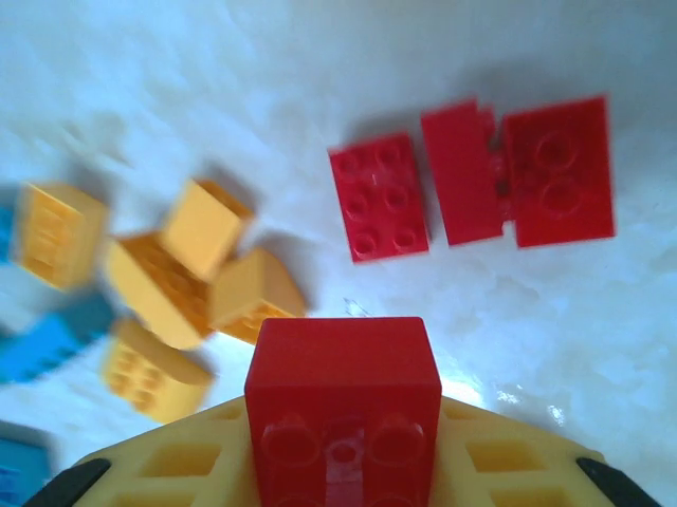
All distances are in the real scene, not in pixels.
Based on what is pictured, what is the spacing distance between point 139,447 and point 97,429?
0.246 metres

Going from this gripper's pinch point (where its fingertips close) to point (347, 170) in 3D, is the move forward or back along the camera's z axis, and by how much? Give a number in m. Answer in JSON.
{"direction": "forward", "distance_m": 0.070}

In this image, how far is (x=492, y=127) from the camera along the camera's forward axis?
0.457 ft

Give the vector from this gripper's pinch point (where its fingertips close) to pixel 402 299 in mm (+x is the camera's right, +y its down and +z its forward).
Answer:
(28, -16, 97)

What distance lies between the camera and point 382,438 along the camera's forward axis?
6.7 centimetres

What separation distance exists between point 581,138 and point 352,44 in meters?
0.096

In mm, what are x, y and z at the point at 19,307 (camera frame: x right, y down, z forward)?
(-202, 32, 260)

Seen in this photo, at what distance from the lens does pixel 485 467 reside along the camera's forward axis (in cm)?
7.3

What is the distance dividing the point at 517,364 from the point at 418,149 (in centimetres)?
10.4

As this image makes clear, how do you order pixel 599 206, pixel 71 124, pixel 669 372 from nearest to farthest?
1. pixel 599 206
2. pixel 669 372
3. pixel 71 124

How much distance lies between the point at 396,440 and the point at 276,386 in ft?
0.070

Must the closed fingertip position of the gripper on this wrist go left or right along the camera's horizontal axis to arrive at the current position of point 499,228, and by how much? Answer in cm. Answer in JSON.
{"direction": "right", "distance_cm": 5.5}

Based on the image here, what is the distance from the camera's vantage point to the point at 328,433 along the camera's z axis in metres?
0.069

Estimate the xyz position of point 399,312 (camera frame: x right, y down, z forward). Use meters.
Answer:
(0.028, 0.025, 0.192)

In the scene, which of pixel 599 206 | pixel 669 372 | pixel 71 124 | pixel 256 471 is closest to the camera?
pixel 256 471

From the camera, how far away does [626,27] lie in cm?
14.6

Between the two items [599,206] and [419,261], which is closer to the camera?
[599,206]

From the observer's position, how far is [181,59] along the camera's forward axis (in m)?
0.193

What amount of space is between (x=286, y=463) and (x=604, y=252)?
153 millimetres

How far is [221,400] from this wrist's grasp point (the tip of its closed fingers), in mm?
160

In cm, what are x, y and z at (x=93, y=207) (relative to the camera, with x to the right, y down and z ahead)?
(-12.6, -2.6, 21.2)

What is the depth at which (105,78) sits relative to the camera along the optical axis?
0.679 feet

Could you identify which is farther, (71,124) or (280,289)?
(71,124)

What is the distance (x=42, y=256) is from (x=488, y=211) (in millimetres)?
219

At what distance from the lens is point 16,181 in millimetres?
238

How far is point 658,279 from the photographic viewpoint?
0.526 feet
